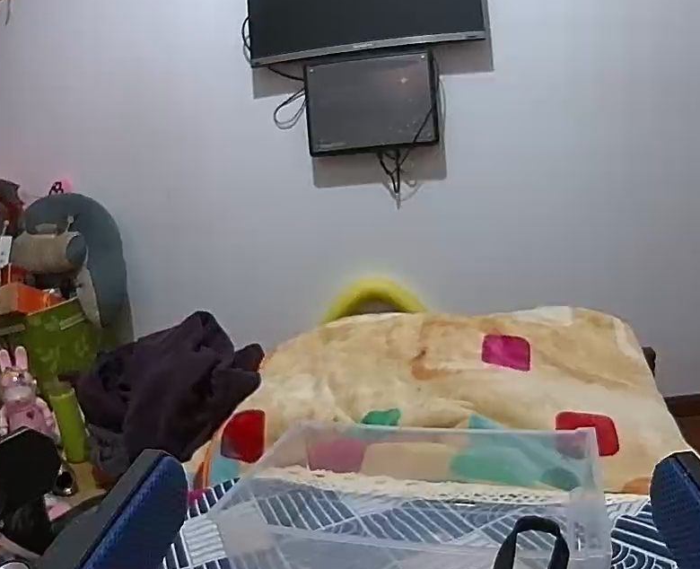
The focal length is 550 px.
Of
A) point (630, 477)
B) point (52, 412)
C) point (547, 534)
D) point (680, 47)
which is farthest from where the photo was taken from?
point (680, 47)

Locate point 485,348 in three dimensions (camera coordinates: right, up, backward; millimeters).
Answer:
(228, -109, -921)

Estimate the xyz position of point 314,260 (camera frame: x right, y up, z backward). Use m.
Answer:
(-0.115, 0.077, -1.797)

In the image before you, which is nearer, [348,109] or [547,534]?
[547,534]

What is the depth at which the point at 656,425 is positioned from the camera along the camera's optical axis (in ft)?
2.209

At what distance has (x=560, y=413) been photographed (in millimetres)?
726

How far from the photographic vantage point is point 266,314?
1869 mm

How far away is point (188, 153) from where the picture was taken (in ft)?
5.917

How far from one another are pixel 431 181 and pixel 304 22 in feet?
2.095

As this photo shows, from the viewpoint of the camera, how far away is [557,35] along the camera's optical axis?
149.8 centimetres

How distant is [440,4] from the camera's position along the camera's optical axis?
4.895ft

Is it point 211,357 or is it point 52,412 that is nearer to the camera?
point 211,357

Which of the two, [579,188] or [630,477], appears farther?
[579,188]

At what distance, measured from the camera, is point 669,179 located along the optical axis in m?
1.515

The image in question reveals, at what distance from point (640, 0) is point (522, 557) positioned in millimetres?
1755

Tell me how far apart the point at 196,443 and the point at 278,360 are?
0.229 meters

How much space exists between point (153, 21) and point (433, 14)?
97.9cm

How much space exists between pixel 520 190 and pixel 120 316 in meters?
1.438

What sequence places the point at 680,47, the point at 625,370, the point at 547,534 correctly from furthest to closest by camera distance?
the point at 680,47, the point at 625,370, the point at 547,534

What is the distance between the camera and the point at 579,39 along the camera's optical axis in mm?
1486

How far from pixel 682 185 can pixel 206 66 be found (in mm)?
1600

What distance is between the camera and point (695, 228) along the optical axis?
5.014ft

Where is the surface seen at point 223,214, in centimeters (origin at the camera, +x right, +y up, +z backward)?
(-42.7, 23.3, -182.2)
